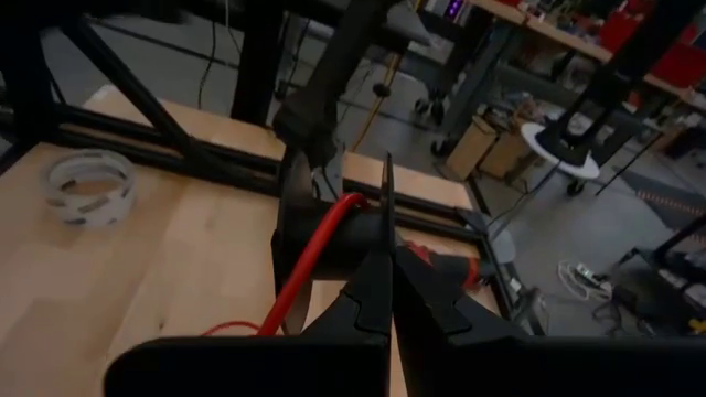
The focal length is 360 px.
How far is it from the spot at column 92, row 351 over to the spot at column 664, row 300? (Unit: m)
2.821 m.
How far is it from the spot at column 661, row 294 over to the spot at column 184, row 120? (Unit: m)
2.767 m.
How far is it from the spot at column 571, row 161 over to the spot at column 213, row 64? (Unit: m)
2.144 m.
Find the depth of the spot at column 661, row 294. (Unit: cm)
218.1 cm.
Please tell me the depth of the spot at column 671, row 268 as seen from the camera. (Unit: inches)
88.6 in.
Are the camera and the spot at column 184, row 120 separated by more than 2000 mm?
Nope.
